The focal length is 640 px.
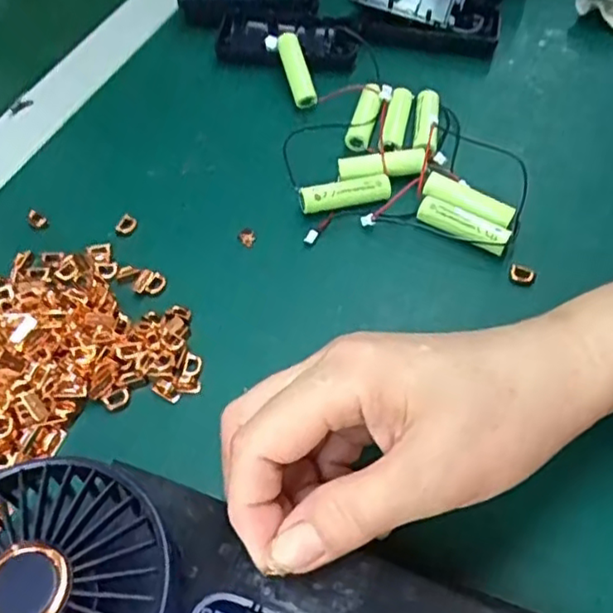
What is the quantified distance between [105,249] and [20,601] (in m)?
0.197

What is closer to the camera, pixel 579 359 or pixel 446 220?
pixel 579 359

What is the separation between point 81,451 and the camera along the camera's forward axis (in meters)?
0.279

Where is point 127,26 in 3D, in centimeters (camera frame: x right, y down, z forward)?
(-13.0, -20.4, 46.5)

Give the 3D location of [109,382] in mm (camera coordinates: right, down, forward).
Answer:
(-92, 35, 299)

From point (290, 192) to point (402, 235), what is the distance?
68mm

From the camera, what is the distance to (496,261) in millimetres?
340

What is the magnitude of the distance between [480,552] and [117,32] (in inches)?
16.50

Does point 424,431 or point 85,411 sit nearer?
point 424,431

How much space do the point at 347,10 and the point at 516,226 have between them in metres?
0.225

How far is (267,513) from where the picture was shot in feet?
0.681

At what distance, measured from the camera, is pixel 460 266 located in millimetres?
340

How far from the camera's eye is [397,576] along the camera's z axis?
8.65 inches

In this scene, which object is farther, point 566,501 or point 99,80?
point 99,80

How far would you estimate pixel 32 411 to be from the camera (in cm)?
28.6

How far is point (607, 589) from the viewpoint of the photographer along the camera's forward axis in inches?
9.83

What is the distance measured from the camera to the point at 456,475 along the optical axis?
19.4 centimetres

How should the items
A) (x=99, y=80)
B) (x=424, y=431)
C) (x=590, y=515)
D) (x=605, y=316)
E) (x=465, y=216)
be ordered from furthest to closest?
(x=99, y=80), (x=465, y=216), (x=590, y=515), (x=605, y=316), (x=424, y=431)

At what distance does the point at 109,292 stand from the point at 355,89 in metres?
0.203

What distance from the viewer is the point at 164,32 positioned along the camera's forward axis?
1.577 ft

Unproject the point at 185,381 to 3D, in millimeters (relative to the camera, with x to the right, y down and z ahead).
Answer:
(-57, 35, 298)

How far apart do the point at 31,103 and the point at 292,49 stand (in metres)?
0.184

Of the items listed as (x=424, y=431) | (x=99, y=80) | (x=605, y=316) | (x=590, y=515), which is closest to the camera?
(x=424, y=431)
